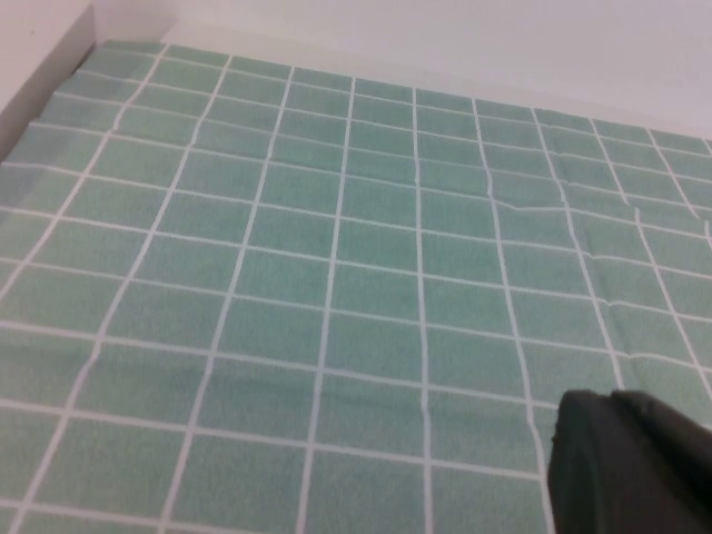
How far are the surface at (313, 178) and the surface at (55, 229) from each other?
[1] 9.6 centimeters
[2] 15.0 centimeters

2

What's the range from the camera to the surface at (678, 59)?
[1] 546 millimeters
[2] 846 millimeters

1

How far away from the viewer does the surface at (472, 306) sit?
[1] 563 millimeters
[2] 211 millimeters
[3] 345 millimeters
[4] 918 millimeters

3

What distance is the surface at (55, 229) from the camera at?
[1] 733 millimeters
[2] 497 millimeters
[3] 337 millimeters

3

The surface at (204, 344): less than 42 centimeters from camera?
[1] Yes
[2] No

1

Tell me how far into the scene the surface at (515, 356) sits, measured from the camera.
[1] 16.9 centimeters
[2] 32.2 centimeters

2

